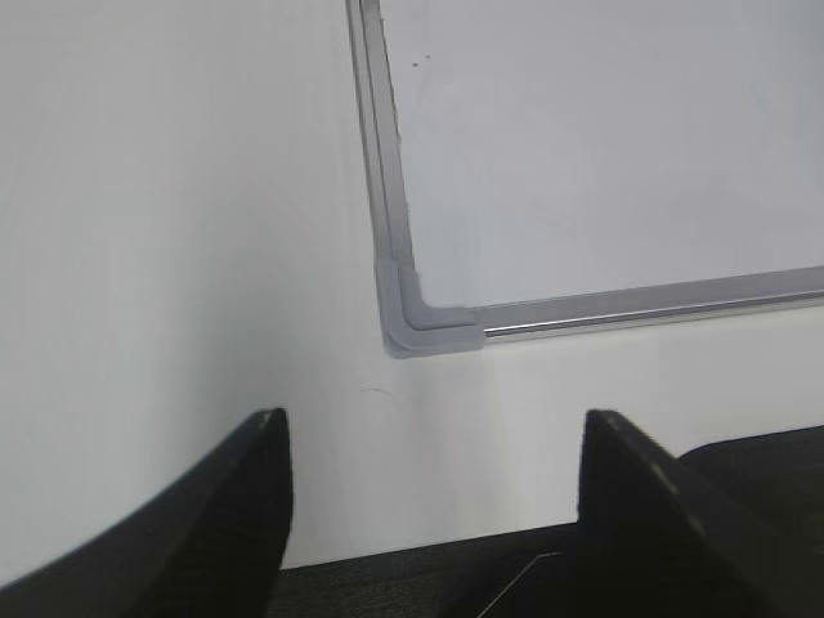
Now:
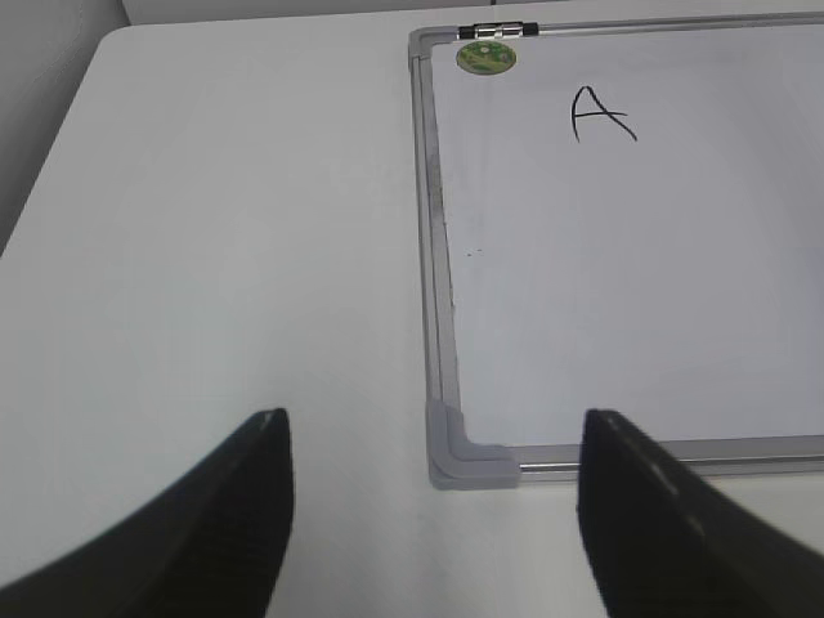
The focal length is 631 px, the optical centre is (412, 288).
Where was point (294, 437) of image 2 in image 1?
[224, 313]
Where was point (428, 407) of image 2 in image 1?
[377, 267]
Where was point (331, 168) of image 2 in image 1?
out of view
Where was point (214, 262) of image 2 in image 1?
[88, 91]
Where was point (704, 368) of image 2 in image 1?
[691, 195]
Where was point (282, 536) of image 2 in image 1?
on the gripper
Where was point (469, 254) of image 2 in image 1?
[414, 63]
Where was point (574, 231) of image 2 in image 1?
[544, 21]
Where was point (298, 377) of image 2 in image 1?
[219, 241]
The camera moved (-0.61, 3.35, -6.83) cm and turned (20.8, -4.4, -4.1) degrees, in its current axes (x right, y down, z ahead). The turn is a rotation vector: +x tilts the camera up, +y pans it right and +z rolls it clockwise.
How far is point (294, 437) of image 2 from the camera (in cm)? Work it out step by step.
Match in image 1: (224, 313)
Lens distortion: small
Without the rotation = (224, 313) rotated by (-20.8, 4.4, 4.1) degrees = (253, 540)
Disparity in y = 540 - 437 = 103 px
Pixels from centre = 540 - 288 = 252 px
Depth = (focal length * move down - pixels from centre * move ahead) / disparity = (631 * 3.35 - 252 * (-6.83)) / 103 = (2113.85 - (-1721.16)) / 103 = 3835.01 / 103 = 37.2 cm
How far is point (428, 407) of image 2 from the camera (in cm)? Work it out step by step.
Match in image 1: (377, 267)
Lens distortion: small
Without the rotation = (377, 267) rotated by (-20.8, 4.4, 4.1) degrees = (418, 503)
Disparity in y = 503 - 407 = 96 px
Pixels from centre = 503 - 288 = 215 px
Depth = (focal length * move down - pixels from centre * move ahead) / disparity = (631 * 3.35 - 215 * (-6.83)) / 96 = (2113.85 - (-1468.45)) / 96 = 3582.3 / 96 = 37.3 cm
